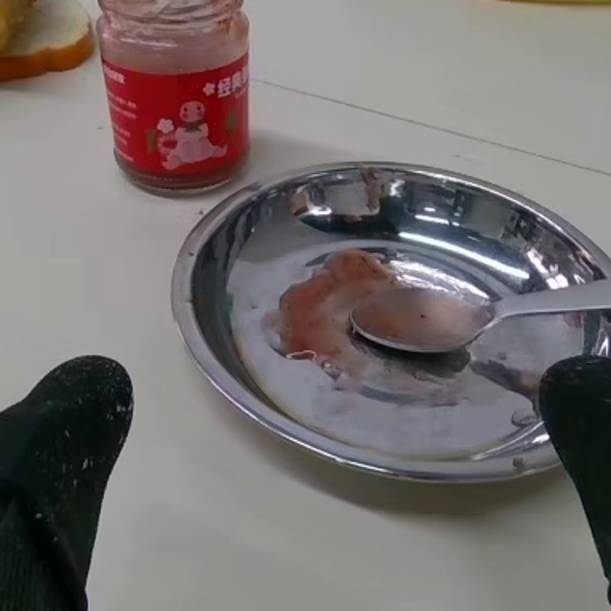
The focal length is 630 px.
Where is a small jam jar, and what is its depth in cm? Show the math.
Pixel: (171, 23)
Endpoints: (104, 71), (247, 71)
Apparent size = 247 − 104 = 143 px
True size ≈ 5.4 cm
Depth = focal length × true size / apparent size = 630 × 5.4 / 143 = 23.8 cm
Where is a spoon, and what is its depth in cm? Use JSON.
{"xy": [410, 319], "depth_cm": 21.7}
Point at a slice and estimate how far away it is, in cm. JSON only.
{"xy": [53, 42], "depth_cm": 34.7}
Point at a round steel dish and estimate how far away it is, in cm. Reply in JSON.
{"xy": [431, 418], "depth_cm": 18.4}
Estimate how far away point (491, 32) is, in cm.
42.3
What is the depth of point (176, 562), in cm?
15.3
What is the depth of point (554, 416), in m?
0.099
